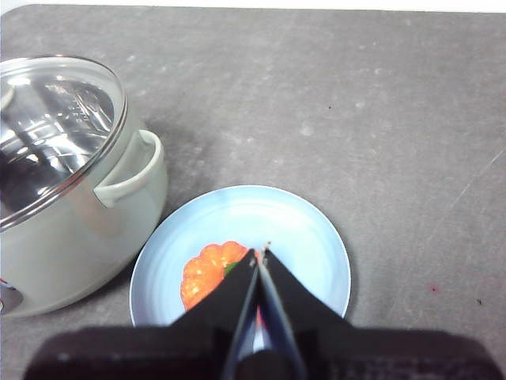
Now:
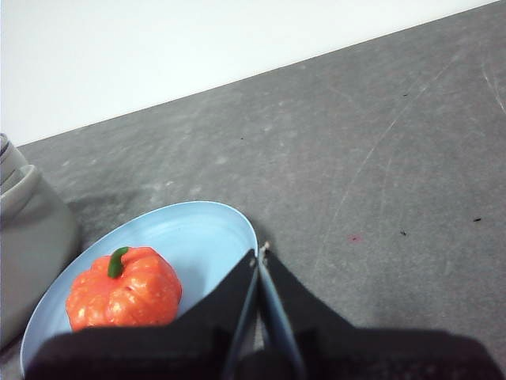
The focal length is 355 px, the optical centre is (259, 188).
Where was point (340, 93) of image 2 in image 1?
[446, 85]
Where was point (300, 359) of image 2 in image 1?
on the gripper
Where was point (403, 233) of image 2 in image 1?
[479, 302]
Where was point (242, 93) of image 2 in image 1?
[333, 34]
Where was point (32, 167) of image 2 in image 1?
[157, 141]
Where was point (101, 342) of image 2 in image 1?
on the gripper
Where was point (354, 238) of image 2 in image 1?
[433, 288]
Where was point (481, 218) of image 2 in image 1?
out of view
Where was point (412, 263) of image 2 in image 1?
[480, 336]
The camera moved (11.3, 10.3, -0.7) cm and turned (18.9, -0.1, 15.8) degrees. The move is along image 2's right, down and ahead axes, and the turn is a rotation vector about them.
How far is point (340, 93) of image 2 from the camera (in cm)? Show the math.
Match in image 1: (446, 85)
Lens distortion: small
Corrected for the turn = (446, 85) rotated by (-18.9, 0.1, -15.8) degrees = (418, 160)
Disparity in x = 418 - 340 = 78 px
Pixels from centre = 418 - 259 = 159 px
Depth = (focal length * move right - pixels from centre * move ahead) / disparity = (355 * 11.3 - 159 * (-0.7)) / 78 = (4011.5 - (-111.3)) / 78 = 4122.8 / 78 = 52.9 cm
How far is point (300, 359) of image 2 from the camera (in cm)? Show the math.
Match in image 1: it moves with the camera, so can't triangulate
Estimated depth ≈ 6.8 cm
